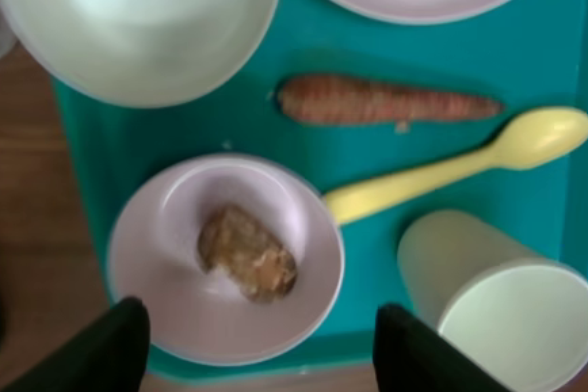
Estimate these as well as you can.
* **the pinkish-white round bowl near (214, 330) lateral offset from jaws (m; use signs: + is right):** -0.027
* **fingertip plane to the pinkish-white round bowl near (214, 330) (m):** 0.112
* **the small white cup near (507, 303) along-axis offset from the fingertips (m):** 0.080
* **L/R of the small white cup near (507, 303) w.r.t. gripper:** right
* **up-down alignment to the pinkish-white round bowl near (214, 330), tool frame (m; count down as positive):** +0.122
